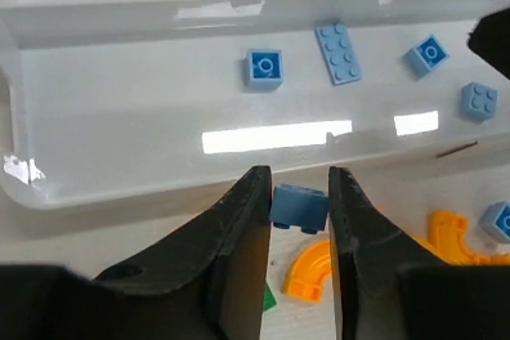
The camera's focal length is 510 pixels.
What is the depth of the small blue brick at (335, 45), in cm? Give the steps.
Real span ~ 3.2 cm
Opposite edges: (328, 24), (348, 81)
Span in pixels = sqrt((348 - 328)**2 + (81 - 24)**2) = 60 px
Distance = focal length * real span / span in pixels = 510 * 3.2 / 60 = 27.2 cm
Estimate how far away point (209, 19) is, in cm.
23.6
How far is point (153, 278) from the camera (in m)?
0.070
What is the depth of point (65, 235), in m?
0.208
